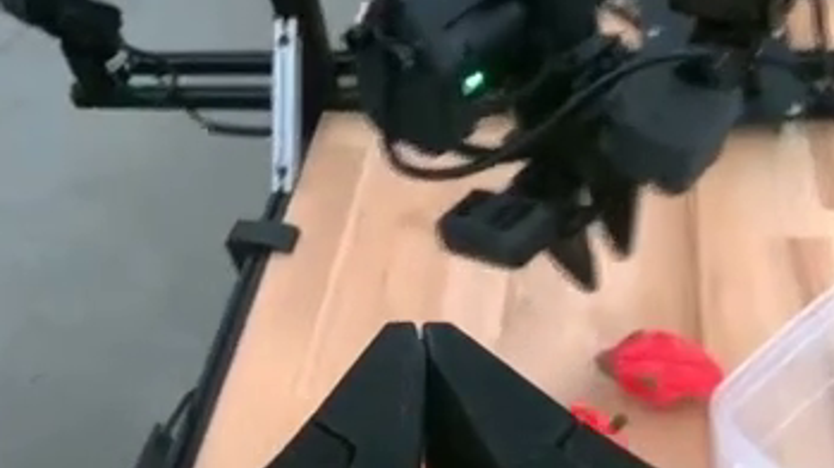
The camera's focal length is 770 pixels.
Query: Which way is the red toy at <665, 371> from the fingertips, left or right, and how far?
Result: To line the gripper up with the red toy at <665, 371>, it needs to move 7.2 in right.
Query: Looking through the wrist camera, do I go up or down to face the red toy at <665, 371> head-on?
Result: In the gripper's camera frame, the direction toward the red toy at <665, 371> is down.
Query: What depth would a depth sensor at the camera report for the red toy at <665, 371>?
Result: In camera coordinates, the red toy at <665, 371> has a depth of 18.8 in.
